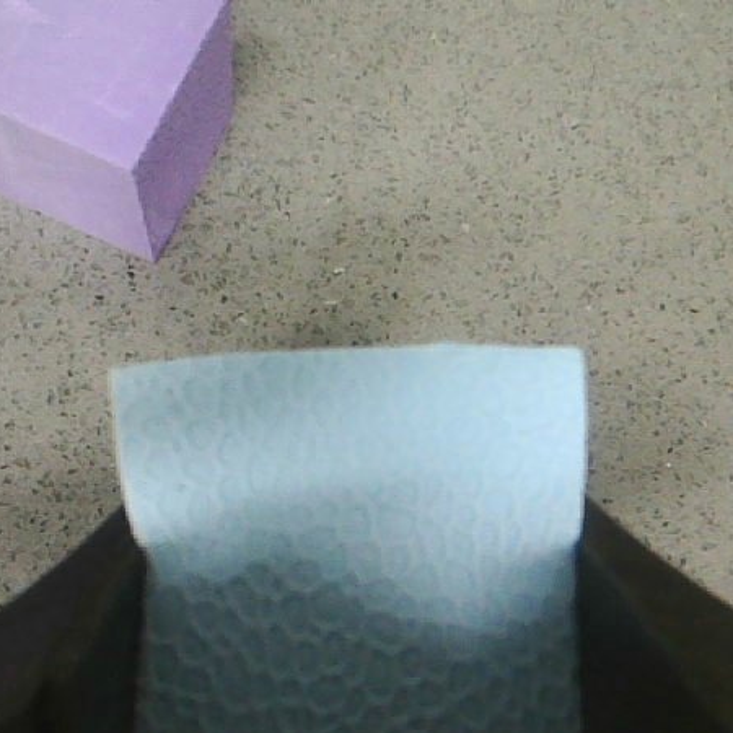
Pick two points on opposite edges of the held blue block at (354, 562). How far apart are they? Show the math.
True size ≈ 5.2 cm
Opposite edges: (149, 562), (575, 562)
Size in pixels = 575 − 149 = 426 px
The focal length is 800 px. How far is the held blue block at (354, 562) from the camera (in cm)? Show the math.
Depth = focal length × true size ÷ size in pixels = 800 × 5.2 ÷ 426 = 9.8 cm
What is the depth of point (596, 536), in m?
0.098
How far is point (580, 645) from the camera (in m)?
0.096
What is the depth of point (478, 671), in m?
0.095
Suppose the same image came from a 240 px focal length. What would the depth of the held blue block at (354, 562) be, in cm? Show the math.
Depth = focal length × true size ÷ size in pixels = 240 × 5.2 ÷ 426 = 2.9 cm
